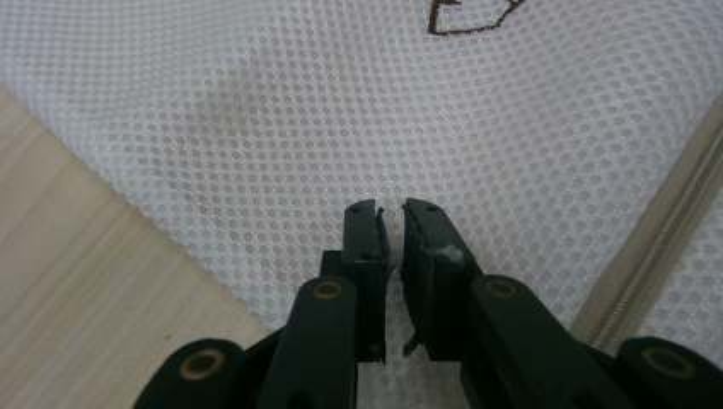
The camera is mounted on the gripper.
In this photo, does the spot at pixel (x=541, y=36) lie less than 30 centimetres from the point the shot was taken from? Yes.
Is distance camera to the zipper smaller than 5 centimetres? No.
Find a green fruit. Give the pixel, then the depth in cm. Green fruit not found.
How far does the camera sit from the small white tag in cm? Small white tag not visible.
